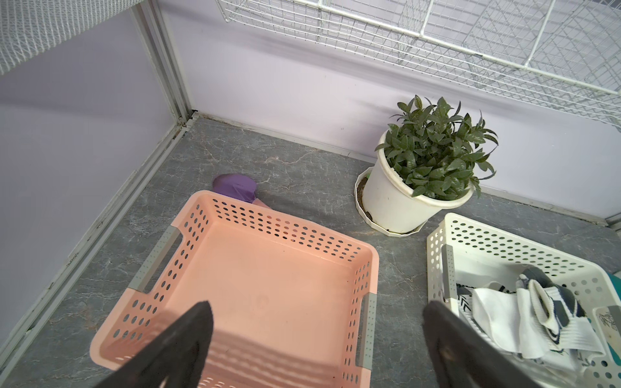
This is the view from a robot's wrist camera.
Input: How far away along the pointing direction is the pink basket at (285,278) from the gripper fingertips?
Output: 20 cm
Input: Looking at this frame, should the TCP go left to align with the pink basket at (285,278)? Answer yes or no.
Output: yes
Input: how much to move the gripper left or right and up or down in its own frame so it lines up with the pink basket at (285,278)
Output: left by 5 cm and down by 20 cm
